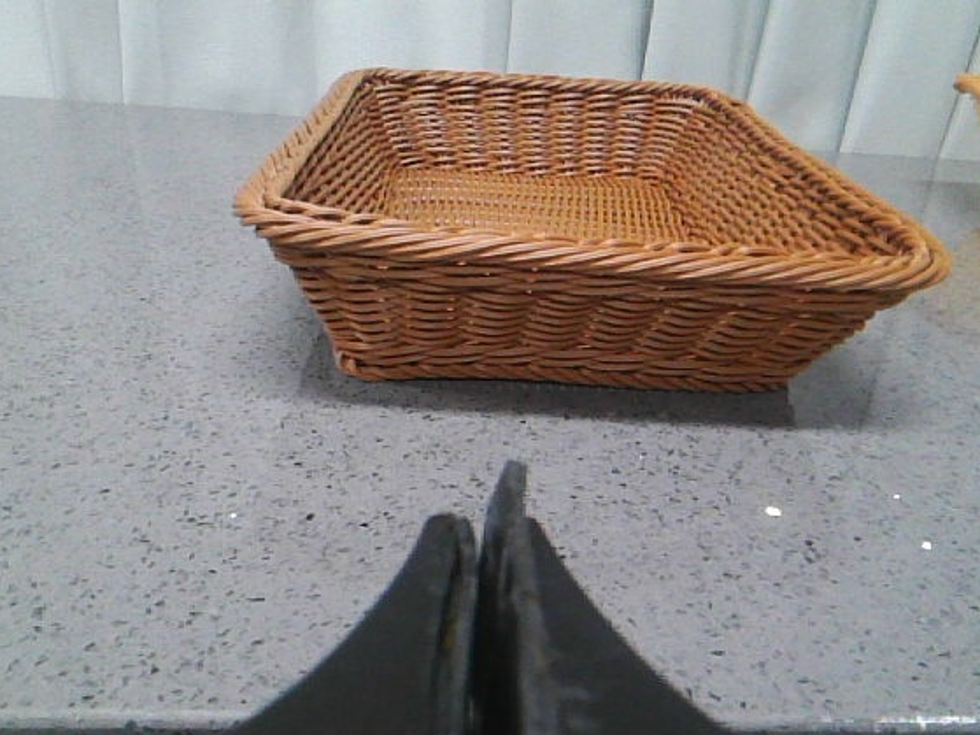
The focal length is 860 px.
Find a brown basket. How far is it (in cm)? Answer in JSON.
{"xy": [582, 288], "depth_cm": 27.2}
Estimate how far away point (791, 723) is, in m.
0.189
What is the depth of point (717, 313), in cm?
28.2
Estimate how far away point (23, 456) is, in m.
0.259
